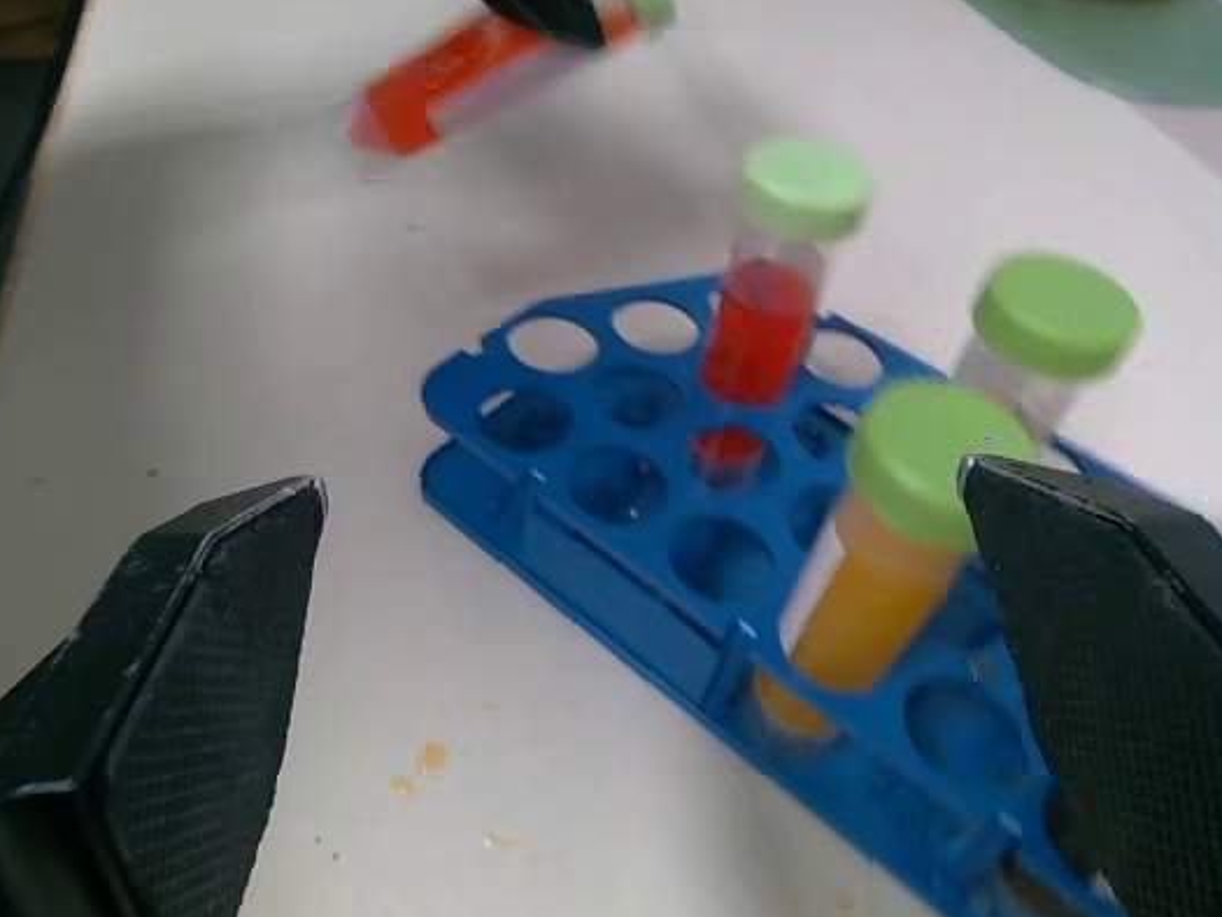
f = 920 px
[request] Give me the depth of the green cap located at (1053,313).
[reply] About 201 mm
[request] Guess how far the blue rack is from the lens.
[reply] About 251 mm
[request] To pick up the green cap located at (1053,313), how wide is it across?
[reply] About 32 mm
